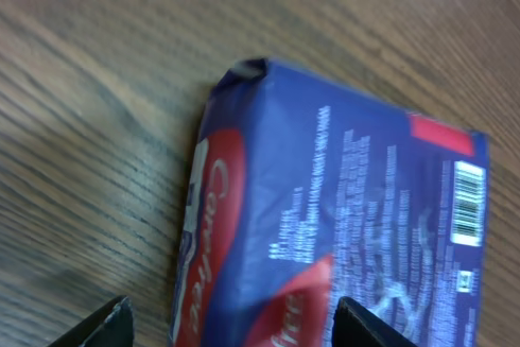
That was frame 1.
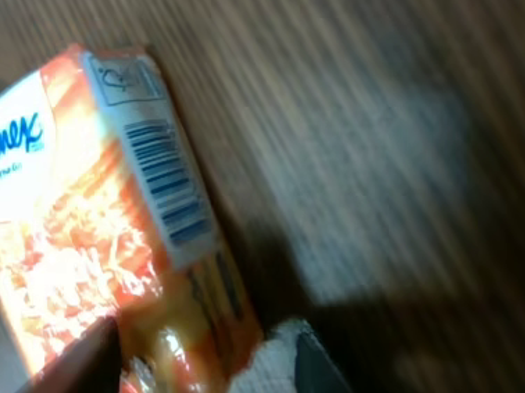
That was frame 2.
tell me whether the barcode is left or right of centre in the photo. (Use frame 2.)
left
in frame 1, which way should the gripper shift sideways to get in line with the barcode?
right
